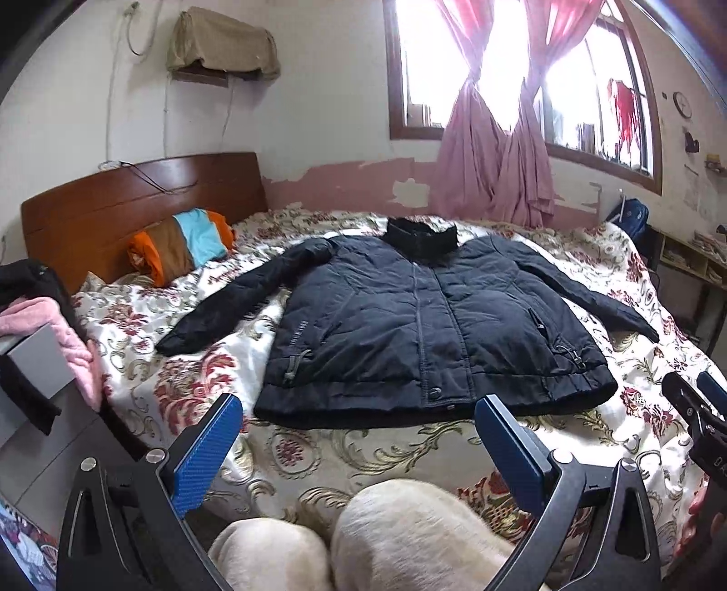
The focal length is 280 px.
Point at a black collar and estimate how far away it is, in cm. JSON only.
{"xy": [415, 238], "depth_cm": 74.0}
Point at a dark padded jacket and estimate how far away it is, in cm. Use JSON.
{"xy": [397, 329], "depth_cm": 34.7}
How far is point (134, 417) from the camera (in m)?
0.34
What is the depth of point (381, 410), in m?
0.26
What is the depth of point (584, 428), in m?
0.22
